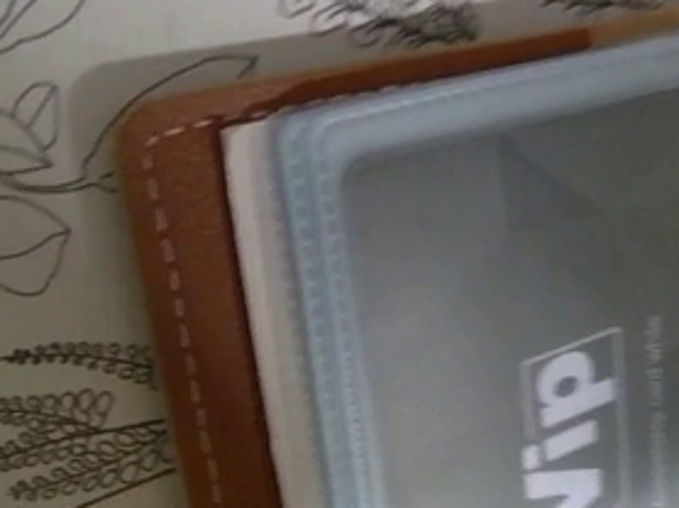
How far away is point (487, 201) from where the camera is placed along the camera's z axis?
105 millimetres

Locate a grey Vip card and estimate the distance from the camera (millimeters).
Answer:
(567, 387), 116 millimeters

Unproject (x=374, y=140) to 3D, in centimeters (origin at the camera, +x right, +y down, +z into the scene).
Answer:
(0.4, -1.2, 9.7)

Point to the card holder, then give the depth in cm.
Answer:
(189, 362), 9.9 cm

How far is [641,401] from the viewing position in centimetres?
12.2

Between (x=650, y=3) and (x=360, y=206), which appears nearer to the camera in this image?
(x=360, y=206)

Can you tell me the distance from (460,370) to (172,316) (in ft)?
0.108

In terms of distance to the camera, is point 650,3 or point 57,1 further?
point 650,3

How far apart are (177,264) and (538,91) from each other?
0.044 m

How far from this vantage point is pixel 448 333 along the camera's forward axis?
10.6 centimetres

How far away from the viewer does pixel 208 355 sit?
0.327 feet

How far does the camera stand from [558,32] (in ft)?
0.380

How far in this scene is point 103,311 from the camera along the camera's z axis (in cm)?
9.7

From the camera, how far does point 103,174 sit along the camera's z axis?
0.094 meters

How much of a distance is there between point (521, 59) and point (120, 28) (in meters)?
0.046

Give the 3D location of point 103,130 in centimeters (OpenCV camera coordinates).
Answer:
(-2.2, -1.2, 9.3)

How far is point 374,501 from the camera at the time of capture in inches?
4.21

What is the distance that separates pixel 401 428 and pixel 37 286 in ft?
0.136
